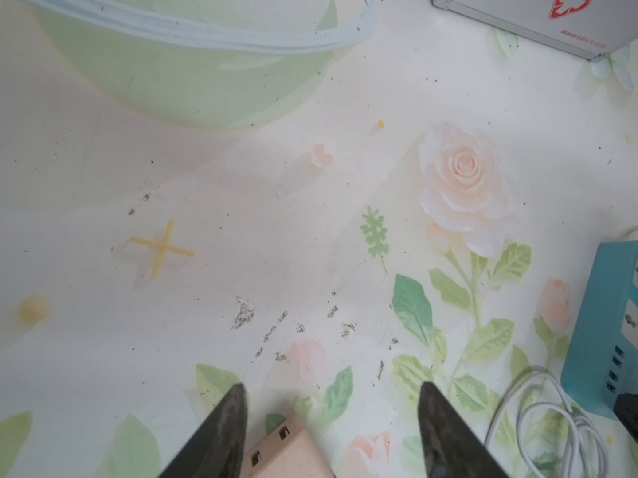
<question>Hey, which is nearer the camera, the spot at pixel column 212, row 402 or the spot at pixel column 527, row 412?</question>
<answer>The spot at pixel column 212, row 402 is closest.</answer>
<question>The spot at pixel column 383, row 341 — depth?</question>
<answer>About 21.6 cm.</answer>
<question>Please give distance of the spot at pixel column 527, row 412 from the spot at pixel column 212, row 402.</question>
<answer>Roughly 24.7 cm in a straight line.</answer>
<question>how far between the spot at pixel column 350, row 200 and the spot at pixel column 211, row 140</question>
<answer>They're about 10.3 cm apart.</answer>
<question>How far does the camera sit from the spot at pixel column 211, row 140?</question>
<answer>Approximately 20.0 cm.</answer>
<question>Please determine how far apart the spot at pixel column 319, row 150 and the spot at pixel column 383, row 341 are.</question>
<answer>roughly 13.9 cm</answer>
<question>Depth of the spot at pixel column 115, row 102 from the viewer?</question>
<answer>Somewhere near 18.7 cm.</answer>
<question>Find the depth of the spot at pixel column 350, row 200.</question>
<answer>The camera is 22.4 cm from the spot at pixel column 350, row 200.</answer>
